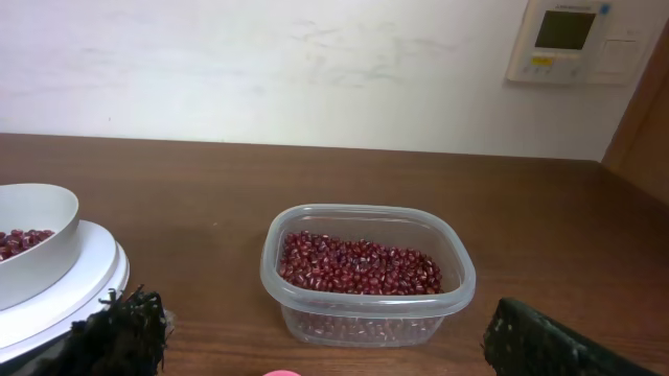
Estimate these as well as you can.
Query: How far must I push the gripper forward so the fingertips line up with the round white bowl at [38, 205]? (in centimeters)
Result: 19.1cm
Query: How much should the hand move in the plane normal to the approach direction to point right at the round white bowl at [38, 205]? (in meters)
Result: 0.261m to the left, 0.067m down
